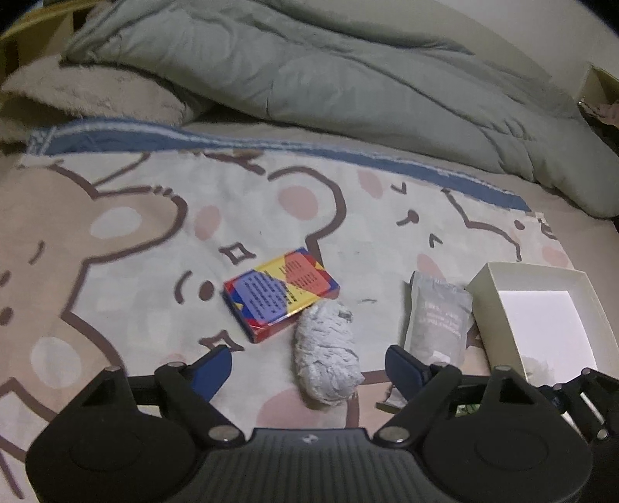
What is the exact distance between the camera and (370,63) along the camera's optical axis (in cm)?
46.4

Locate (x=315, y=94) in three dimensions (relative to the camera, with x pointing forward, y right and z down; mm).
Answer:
(441, 12, -336)

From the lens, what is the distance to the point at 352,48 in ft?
1.549

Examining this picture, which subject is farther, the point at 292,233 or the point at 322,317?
the point at 292,233

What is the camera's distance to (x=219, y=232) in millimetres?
293

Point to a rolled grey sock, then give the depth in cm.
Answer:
(327,360), 19.7 cm

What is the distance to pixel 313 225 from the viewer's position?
31.5 centimetres

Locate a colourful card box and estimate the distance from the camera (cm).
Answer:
(280, 296), 24.9 cm

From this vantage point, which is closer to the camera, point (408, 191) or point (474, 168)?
point (408, 191)

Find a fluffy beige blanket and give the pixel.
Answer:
(85, 96)

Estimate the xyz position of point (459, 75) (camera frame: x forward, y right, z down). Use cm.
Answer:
(53.2, 39.2, -53.8)

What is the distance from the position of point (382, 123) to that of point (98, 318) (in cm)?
54.0

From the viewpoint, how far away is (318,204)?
32.6 centimetres

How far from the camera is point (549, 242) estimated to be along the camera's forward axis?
40.1 centimetres

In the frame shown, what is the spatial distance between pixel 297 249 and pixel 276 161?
0.137 m

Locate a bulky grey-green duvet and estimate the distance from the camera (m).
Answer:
(348, 77), 0.452 m

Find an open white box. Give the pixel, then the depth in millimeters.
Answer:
[488, 317], 265 millimeters

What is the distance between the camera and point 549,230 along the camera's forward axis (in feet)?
1.360

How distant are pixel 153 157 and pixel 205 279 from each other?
21.7 cm

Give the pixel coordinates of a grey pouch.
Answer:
(437, 321)

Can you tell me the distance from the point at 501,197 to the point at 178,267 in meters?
0.576

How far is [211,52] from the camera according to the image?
0.348m

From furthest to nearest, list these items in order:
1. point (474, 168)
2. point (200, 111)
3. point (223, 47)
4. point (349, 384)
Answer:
point (474, 168), point (200, 111), point (223, 47), point (349, 384)
